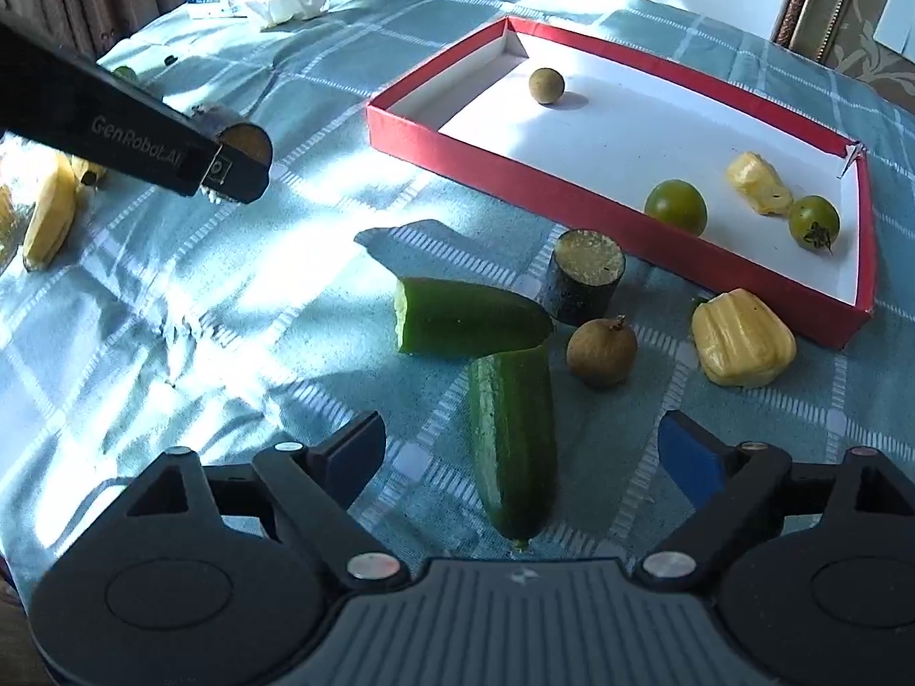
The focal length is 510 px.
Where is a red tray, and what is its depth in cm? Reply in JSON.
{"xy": [500, 172], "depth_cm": 26.6}
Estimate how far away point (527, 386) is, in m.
0.189
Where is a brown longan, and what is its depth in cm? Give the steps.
Location: (601, 353)
Endpoints: (566, 359), (637, 347)
Apparent size = sqrt((637 - 566)**2 + (359 - 347)**2) = 72 px
Actual size ~ 3.2 cm
Depth = focal length * actual size / apparent size = 510 * 3.2 / 72 = 22.7 cm
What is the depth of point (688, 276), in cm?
25.8
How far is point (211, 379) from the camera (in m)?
0.203
